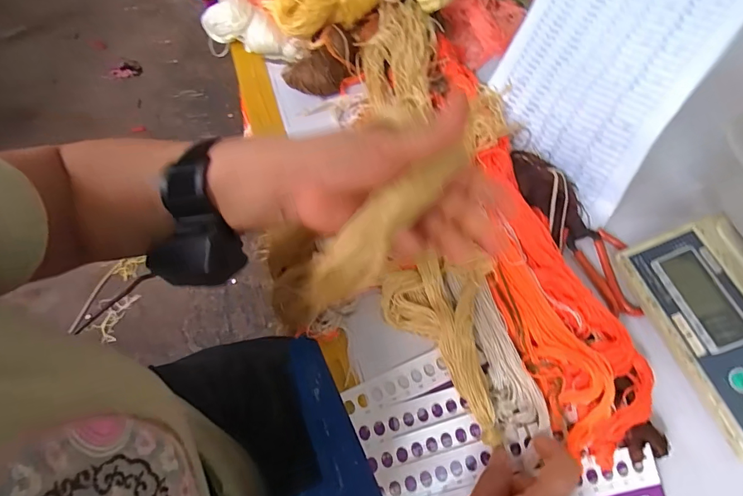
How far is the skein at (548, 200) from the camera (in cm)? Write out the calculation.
Edges: (519, 150), (582, 239)
Actual size ≈ 12.2 cm
Apparent size = sqrt((582 - 519)^2 + (239 - 150)^2) = 109 px
Focal length ≈ 430 px
Distance from the camera = focal length * actual size / apparent size = 430 * 12.2 / 109 = 48.1 cm
